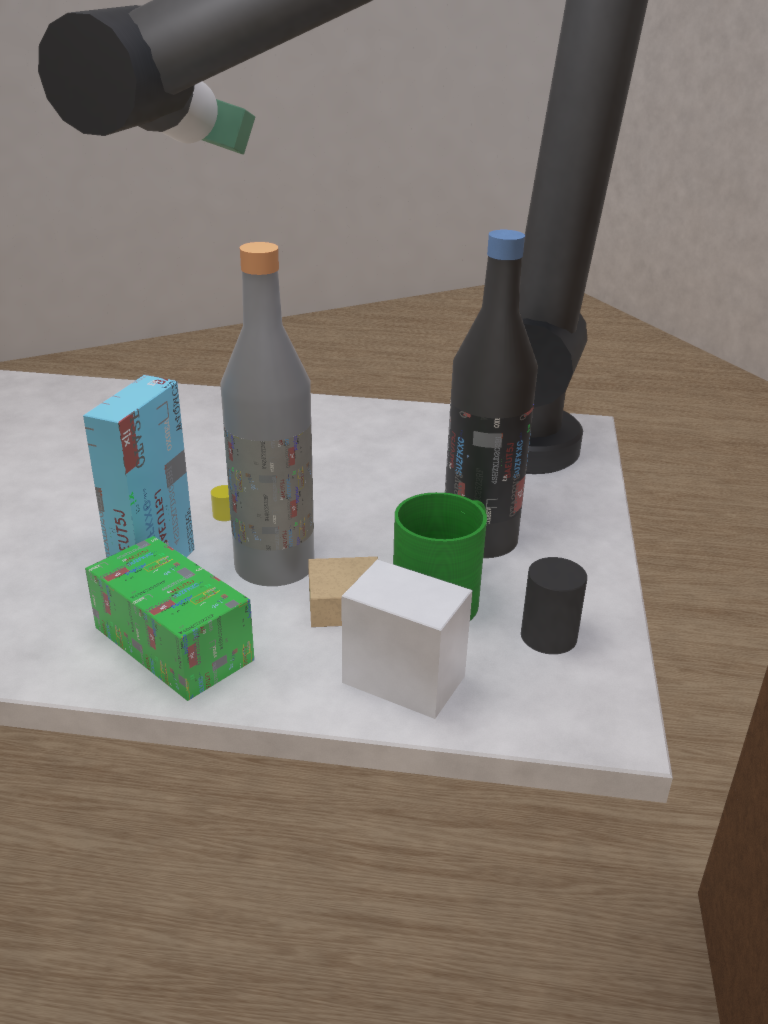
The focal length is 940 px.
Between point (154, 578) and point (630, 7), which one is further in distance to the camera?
point (630, 7)

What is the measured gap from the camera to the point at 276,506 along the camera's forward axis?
0.82 metres

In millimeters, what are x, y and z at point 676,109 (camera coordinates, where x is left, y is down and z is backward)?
(-1120, -1541, -3614)

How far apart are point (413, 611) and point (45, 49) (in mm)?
553

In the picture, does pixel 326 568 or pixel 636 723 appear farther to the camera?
pixel 326 568

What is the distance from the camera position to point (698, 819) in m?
1.78

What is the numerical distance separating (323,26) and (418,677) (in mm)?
3407

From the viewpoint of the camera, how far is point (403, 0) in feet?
11.82

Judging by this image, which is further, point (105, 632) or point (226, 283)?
point (226, 283)

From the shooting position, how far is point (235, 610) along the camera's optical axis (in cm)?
73.7

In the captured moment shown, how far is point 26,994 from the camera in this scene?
1461mm

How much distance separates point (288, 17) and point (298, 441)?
13.96 inches

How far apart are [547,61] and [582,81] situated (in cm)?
354.2

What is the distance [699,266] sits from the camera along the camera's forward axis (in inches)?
145.46

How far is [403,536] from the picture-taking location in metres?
0.79

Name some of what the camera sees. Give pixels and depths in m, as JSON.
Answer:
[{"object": "box", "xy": [141, 466], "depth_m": 0.795}]

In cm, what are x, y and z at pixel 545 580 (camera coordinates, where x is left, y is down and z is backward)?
(-13.1, 5.6, -76.8)

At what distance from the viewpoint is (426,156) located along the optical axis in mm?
3960
